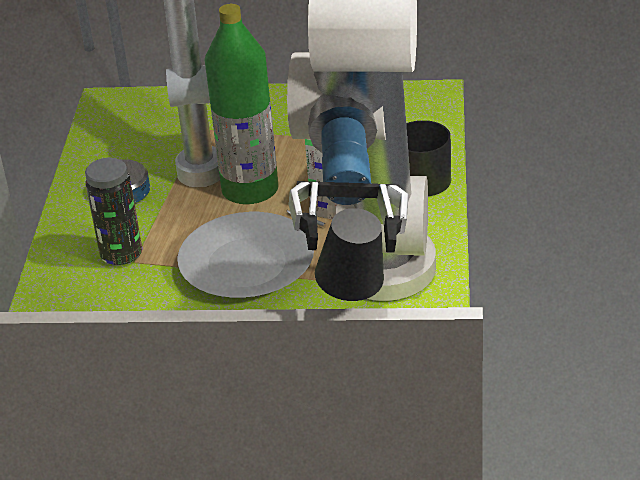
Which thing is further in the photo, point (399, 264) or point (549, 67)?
point (549, 67)

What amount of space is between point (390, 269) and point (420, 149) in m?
0.299

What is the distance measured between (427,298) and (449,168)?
0.265 metres

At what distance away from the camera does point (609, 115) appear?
3884mm

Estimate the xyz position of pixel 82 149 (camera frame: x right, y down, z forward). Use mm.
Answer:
(-382, -146, 2423)

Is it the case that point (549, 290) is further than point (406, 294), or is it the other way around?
point (549, 290)

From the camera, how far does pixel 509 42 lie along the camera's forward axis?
4.198m

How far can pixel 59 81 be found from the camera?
13.744 ft

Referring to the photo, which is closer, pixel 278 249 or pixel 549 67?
pixel 278 249

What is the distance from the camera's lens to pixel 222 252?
2180mm

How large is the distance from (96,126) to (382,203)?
865 millimetres

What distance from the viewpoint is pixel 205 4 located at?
448.0 cm

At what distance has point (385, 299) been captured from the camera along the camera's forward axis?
6.797 ft

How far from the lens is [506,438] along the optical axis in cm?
300.9

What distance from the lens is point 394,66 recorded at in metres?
1.745

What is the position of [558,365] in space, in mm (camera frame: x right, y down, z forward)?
(502, 264, 3165)

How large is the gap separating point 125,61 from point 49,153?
31.1 cm

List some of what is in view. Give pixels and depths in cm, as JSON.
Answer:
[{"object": "bottle", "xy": [241, 111], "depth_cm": 217.2}, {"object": "cup", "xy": [352, 256], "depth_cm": 165.4}]
